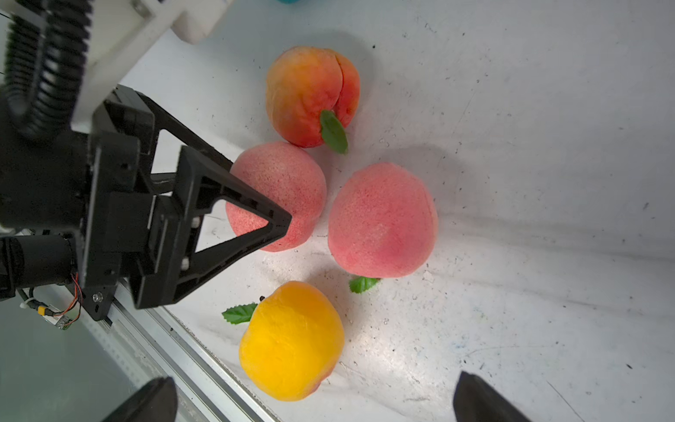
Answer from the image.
- deeper of pixel (543, 354) and pixel (12, 289): pixel (12, 289)
- the bright yellow peach at (290, 346)–pixel (346, 334) distance (inches): 2.8
- distance from camera to the bright yellow peach at (290, 346) (inches): 7.3
- depth to pixel (346, 334) (inches): 9.6
- distance camera to pixel (234, 191) (inches): 5.7
- camera range to pixel (247, 383) (inches): 10.8
- point-to-point distance pixel (543, 354)–pixel (234, 191) (inches): 8.6
- pixel (609, 207) depth value (inches): 7.6
